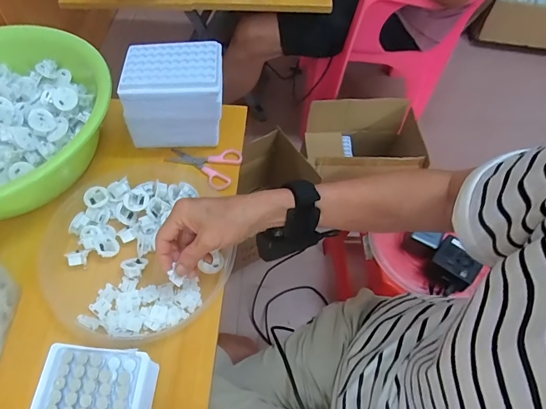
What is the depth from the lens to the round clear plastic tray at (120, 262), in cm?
46.1
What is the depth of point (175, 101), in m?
0.474
